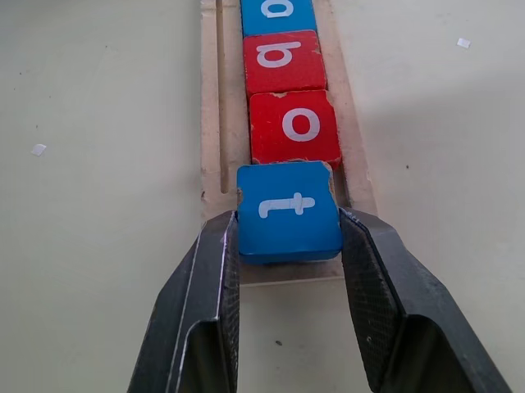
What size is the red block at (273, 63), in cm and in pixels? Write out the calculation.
Physical size ≈ 3.0 cm
Endpoints: (245, 66), (321, 59)
Size in pixels = sqrt((321 - 245)^2 + (66 - 59)^2) = 76 px
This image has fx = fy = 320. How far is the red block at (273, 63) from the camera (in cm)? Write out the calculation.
Distance = focal length * physical size / size in pixels = 320 * 3.0 / 76 = 12.6 cm
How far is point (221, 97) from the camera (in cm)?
12.9
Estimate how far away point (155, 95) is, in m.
0.13
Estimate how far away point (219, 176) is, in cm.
11.4
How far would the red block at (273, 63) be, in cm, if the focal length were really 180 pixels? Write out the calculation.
Distance = focal length * physical size / size in pixels = 180 * 3.0 / 76 = 7.1 cm
